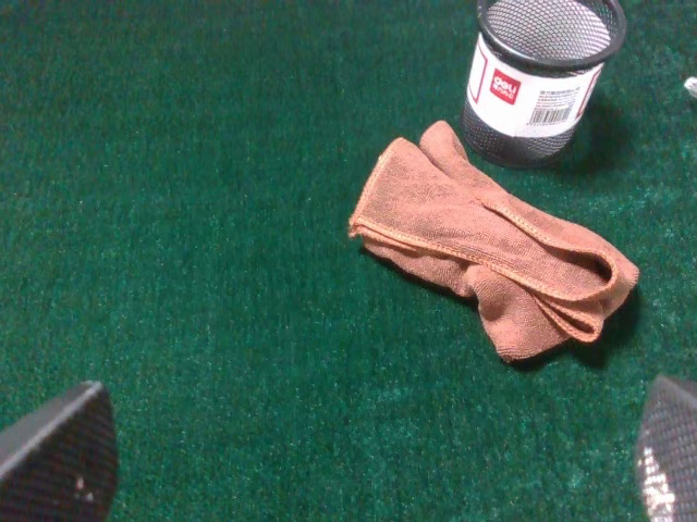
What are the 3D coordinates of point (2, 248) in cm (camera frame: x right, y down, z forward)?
(-21.7, -0.9, 41.3)

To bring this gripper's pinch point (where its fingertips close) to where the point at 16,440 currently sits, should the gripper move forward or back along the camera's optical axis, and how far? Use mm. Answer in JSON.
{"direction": "back", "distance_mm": 30}

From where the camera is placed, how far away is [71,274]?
400 millimetres

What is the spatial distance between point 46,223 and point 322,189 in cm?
17.7

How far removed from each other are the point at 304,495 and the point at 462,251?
0.156 meters

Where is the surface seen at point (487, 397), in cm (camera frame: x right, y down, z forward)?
(7.3, 7.3, 36.1)

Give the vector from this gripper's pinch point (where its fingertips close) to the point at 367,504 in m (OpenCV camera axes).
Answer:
(0.003, 0.088, 0.203)

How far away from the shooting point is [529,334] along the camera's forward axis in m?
0.365

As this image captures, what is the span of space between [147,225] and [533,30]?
0.269 metres

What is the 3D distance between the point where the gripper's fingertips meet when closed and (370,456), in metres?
0.228

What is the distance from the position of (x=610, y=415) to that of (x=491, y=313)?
8.2cm

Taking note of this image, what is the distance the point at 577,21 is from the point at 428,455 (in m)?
0.273

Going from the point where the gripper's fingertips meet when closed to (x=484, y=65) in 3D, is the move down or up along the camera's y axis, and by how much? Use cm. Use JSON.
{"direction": "up", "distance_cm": 15.2}

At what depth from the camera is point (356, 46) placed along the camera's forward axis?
523 mm

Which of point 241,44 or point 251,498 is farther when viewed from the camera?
point 241,44

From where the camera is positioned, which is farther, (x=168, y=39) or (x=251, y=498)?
(x=168, y=39)

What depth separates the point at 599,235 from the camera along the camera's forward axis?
425mm

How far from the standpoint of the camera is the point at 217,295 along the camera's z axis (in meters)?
0.394

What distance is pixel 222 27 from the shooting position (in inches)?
21.17

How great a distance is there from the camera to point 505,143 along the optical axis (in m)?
0.437

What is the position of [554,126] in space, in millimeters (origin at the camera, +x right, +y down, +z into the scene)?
(128, -88, 424)

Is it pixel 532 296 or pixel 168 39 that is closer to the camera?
pixel 532 296

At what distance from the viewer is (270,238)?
41.8cm

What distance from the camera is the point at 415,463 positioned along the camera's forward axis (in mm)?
339

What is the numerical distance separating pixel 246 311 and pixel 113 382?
8.1cm
